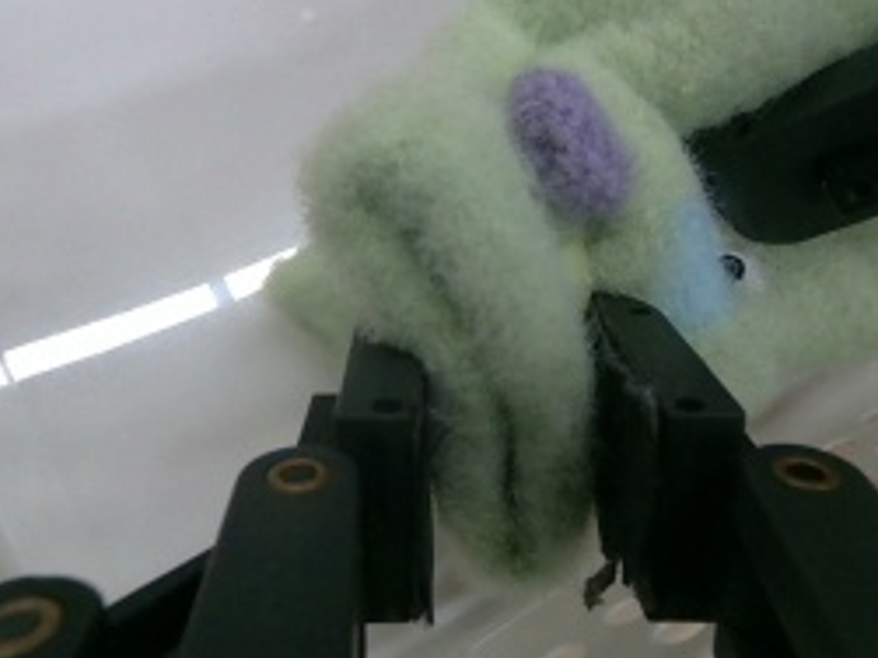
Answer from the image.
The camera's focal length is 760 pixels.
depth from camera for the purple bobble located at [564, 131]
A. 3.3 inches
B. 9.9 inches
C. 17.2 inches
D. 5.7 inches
A.
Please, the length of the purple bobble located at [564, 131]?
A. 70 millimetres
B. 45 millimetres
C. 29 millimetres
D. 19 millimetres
D.
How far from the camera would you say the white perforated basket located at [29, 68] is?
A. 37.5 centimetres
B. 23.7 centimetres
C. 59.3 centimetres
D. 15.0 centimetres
D.
